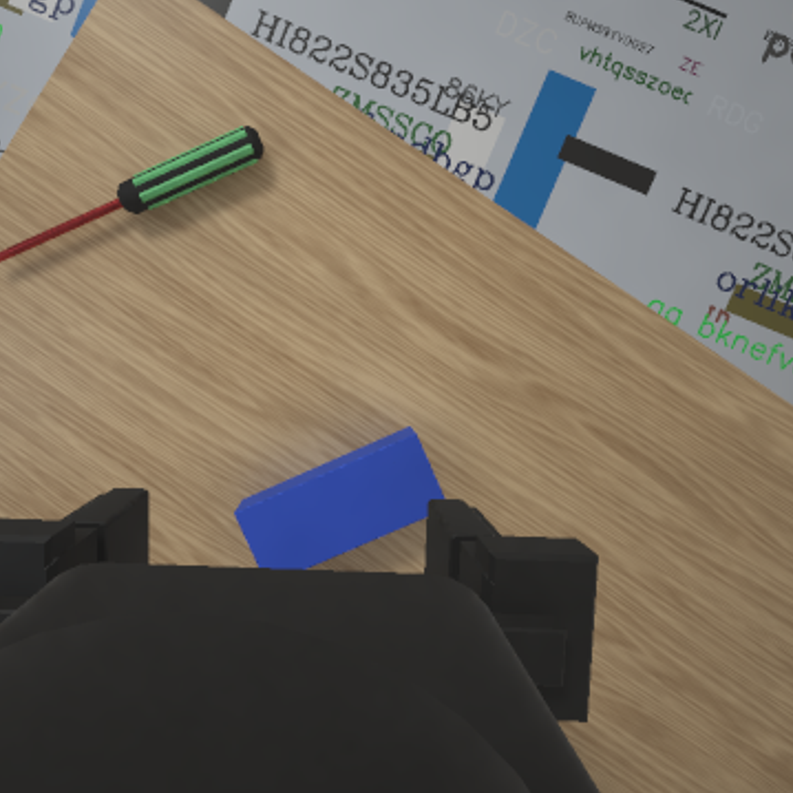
Should the TCP slide left or right to align with the screwdriver at (162, 182)? Answer in a sentence.
For the screwdriver at (162, 182), it's left.

What's the left-right separation from the fingertips to the spot at (679, 270) in centimetres? No need to be exact. Tell me briefly.
Roughly 18 cm right.

Which is nearer the gripper, the block at (341, 504) or the spot at (498, 462)? Answer in a sentence.
Pretty sure it's the block at (341, 504).

How far is it, along the gripper's heading, from the fingertips to the screwdriver at (162, 182) in centimetres? No need to be exact. Answer in a sentence.
It's 10 cm.

What's the straight-line gap from fingertip to the spot at (268, 509) in centimetres? No need to be exact. Tell me briefly.
9 cm in a straight line.

